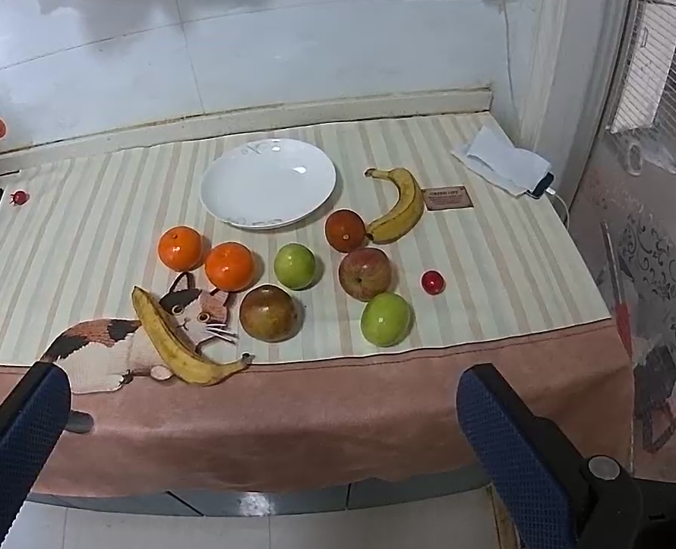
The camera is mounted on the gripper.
What distance is the spot at pixel 293,81 from the camera at, in cm?

77.4 centimetres

What's the 3D distance the spot at pixel 293,81 to the spot at pixel 624,147, in cm?

59.0 centimetres

the depth at the spot at pixel 143,66, in cm?

70.0 centimetres

How far into the scene is the spot at pixel 324,36, counting from the camera, in cm?

71.2 centimetres

camera to the spot at pixel 131,413 distance pls
Report lengths in cm.

48.8 centimetres

So how far away from us is the spot at pixel 32,68 in this picture, in cm?

64.9 centimetres

